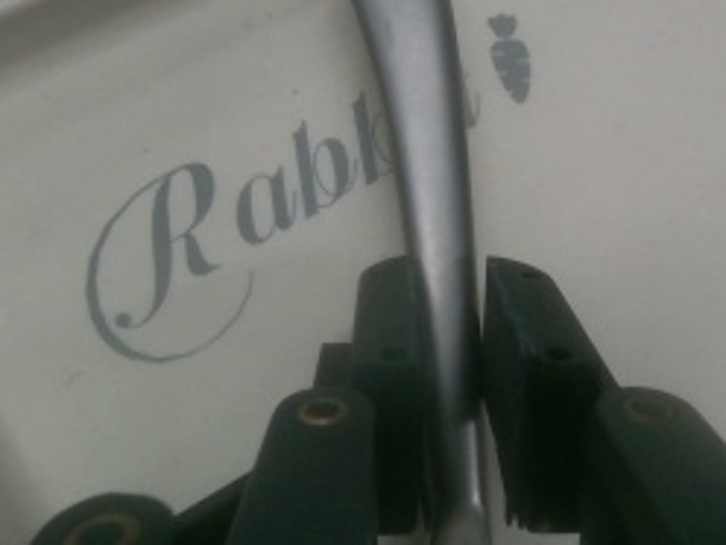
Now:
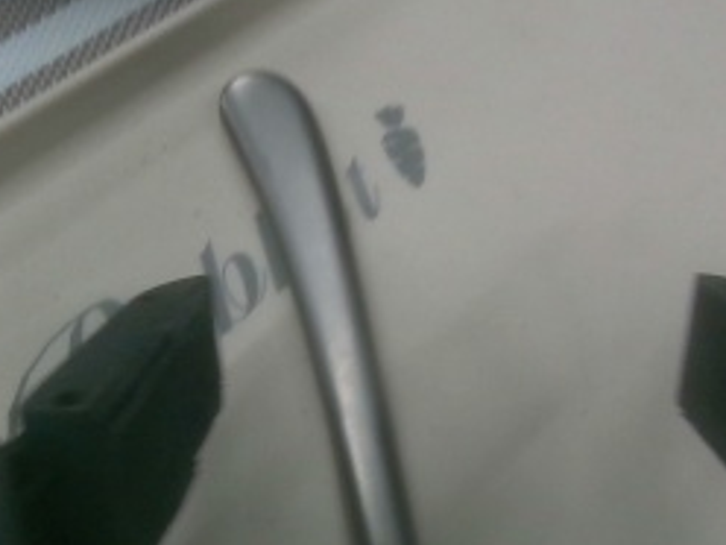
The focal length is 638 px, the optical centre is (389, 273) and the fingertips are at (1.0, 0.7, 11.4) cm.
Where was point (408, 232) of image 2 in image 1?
[502, 148]
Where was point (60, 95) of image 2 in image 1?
out of view
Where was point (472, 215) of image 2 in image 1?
[568, 142]
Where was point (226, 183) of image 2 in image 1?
[327, 65]
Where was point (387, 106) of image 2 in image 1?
[501, 15]
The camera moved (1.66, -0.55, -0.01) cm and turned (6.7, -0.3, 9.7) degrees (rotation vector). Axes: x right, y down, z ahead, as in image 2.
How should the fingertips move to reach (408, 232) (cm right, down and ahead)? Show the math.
Same point in image 1: (502, 148)
Lens distortion: small
Corrected for the turn = (502, 148) rotated by (-6.7, 0.3, -9.7) degrees = (487, 207)
Shift in x = 487 − 408 = 79 px
Pixels from centre = 487 − 389 = 98 px
Depth = (focal length × move right − pixels from centre × move ahead) / shift = (638 × 1.66 − 98 × (-0.01)) / 79 = (1059.08 − (-0.98)) / 79 = 1060.06 / 79 = 13.4 cm
Right of the camera = (x − centre x) × depth / focal length = (408 − 389) × 13.4 / 638 = 0.4 cm
Down from the camera = (y − centre y) × depth / focal length = (232 − 273) × 13.4 / 638 = -0.9 cm
Offset = (right, down, depth) − fingertips = (0.4, -0.9, 13.4) − (1.0, 0.7, 11.4) = (-0.6, -1.6, 2.0) cm
Between the fingers? no
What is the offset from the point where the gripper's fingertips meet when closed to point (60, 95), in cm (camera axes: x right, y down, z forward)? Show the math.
Same point in image 1: out of view, so can't triangulate
Depth by eye ≈ 12.3 cm
Right of the camera = (x − centre x) × depth / focal length = (60 − 389) × 12.3 / 638 = -6.3 cm
Down from the camera = (y − centre y) × depth / focal length = (95 − 273) × 12.3 / 638 = -3.4 cm
Offset = (right, down, depth) − fingertips = (-6.3, -3.4, 12.3) − (1.0, 0.7, 11.4) = (-7.3, -4.1, 0.9) cm
Between the fingers? no
